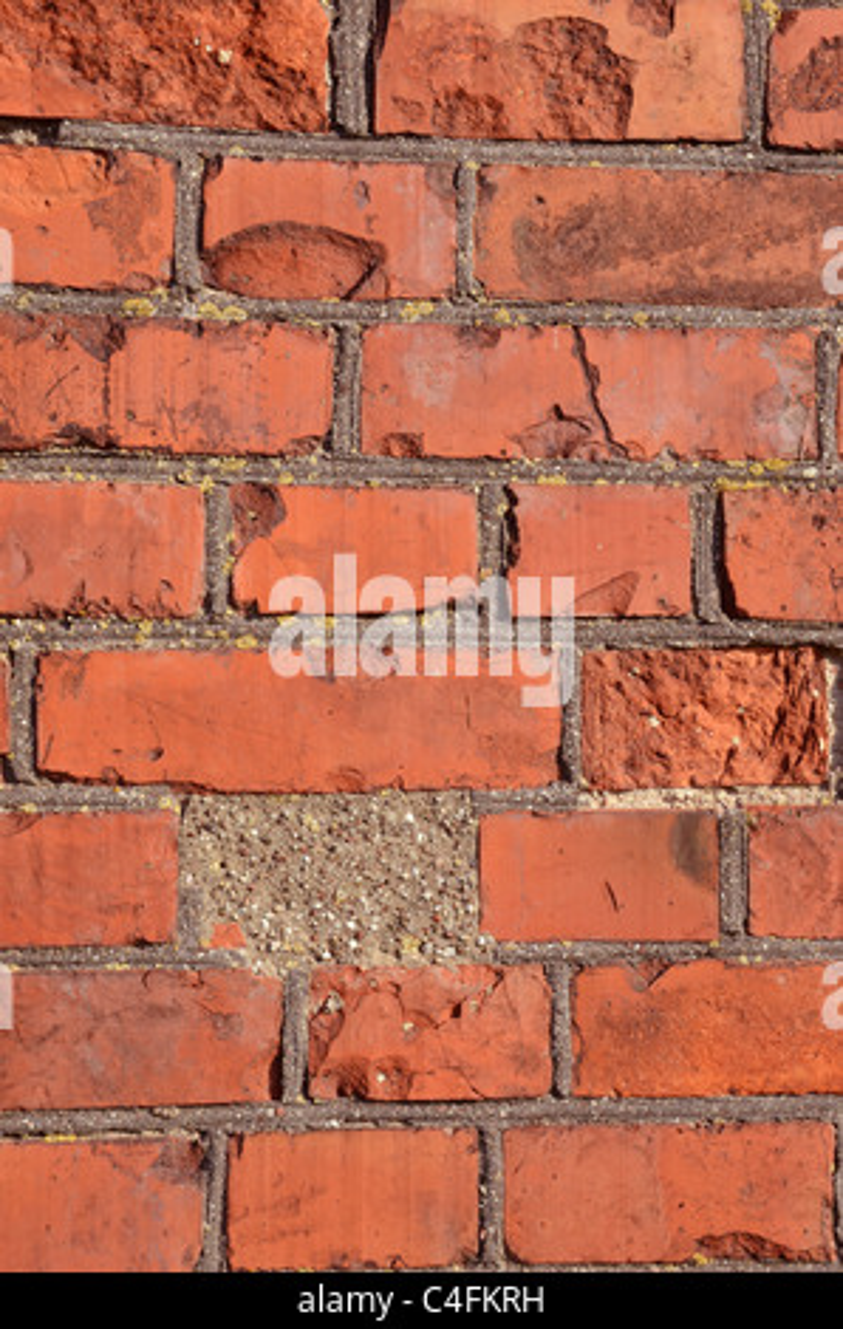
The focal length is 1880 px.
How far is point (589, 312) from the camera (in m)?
0.82
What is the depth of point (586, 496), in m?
0.82
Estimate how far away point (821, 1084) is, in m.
0.83
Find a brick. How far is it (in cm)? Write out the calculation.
Position in the image: (287, 725)
Edges: (43, 713), (558, 736)
Span in pixels = sqrt((558 - 43)**2 + (736 - 713)**2) = 516 px
True span ~ 22.3 cm
Distance = focal length * true span / span in pixels = 1880 * 22.3 / 516 = 81.2 cm
